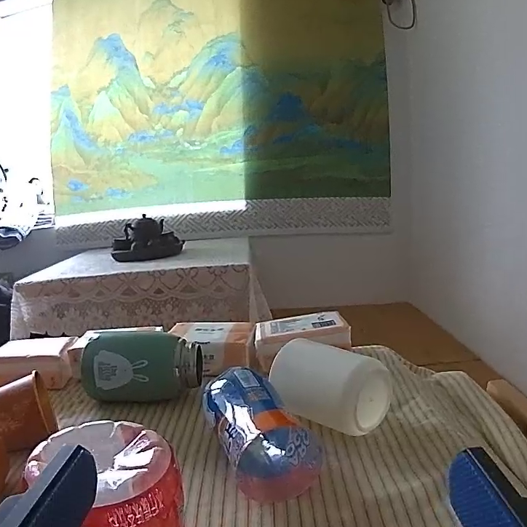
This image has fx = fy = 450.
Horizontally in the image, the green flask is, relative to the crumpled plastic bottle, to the left.
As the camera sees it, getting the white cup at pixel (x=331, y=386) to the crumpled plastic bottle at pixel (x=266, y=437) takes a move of 5.5 cm to the left, 2.4 cm down and 7.8 cm back.
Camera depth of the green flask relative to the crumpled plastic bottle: farther.
